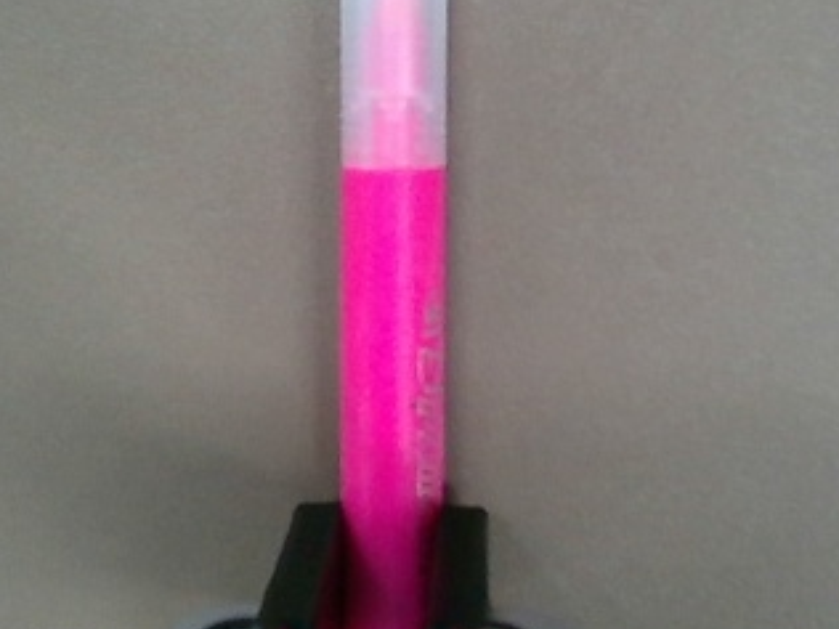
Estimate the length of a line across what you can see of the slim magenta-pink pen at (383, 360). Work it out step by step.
Actual size ~ 1.5 cm
Edges: (340, 360), (444, 361)
Apparent size = sqrt((444 - 340)**2 + (361 - 360)**2) = 104 px
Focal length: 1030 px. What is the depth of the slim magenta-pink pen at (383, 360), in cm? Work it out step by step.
Distance from the camera = focal length * actual size / apparent size = 1030 * 1.5 / 104 = 14.9 cm
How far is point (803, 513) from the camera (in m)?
0.164
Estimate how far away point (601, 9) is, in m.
0.158
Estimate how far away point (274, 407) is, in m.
0.161
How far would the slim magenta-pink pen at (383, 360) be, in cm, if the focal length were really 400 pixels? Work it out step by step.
Distance from the camera = focal length * actual size / apparent size = 400 * 1.5 / 104 = 5.8 cm
